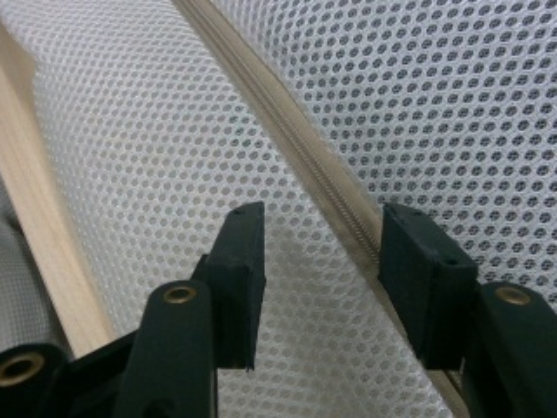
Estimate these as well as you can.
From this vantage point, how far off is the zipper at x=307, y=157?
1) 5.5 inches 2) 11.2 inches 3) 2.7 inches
1
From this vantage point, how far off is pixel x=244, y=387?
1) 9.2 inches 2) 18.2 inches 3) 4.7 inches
3
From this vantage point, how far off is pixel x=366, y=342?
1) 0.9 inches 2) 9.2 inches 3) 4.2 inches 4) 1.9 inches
3
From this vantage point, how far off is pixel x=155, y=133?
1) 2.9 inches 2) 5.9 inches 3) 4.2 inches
2
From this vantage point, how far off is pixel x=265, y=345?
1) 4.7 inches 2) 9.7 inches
1
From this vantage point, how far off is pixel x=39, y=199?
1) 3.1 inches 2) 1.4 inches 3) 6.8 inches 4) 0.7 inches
3
